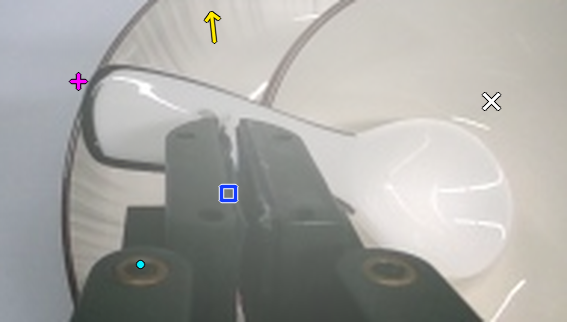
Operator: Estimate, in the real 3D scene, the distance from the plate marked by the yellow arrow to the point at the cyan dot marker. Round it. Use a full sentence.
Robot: Measured point to point, the plate marked by the yellow arrow and the point at the cyan dot marker are 0.13 m apart.
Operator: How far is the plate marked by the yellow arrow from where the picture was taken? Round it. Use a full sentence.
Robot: The estimated depth of the plate marked by the yellow arrow from the camera is 0.20 m.
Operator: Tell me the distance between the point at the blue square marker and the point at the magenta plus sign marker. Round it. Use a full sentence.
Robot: The point at the magenta plus sign marker lies at a distance from the point at the blue square marker of about 0.12 m.
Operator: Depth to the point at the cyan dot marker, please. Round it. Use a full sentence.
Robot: Along the camera's viewing axis, the point at the cyan dot marker is 0.08 m out.
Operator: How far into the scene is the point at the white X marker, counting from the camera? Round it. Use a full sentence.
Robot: The point at the white X marker has a depth from the camera of 0.18 m.
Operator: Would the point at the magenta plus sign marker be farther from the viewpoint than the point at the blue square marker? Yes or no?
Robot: Yes
